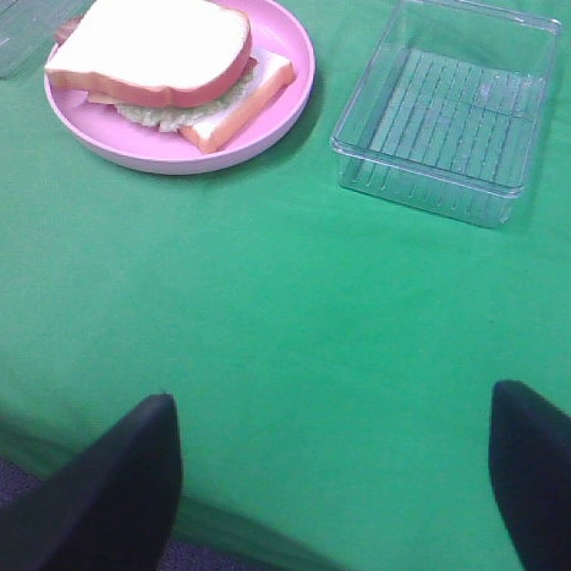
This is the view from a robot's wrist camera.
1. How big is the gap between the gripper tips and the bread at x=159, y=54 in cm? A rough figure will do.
40 centimetres
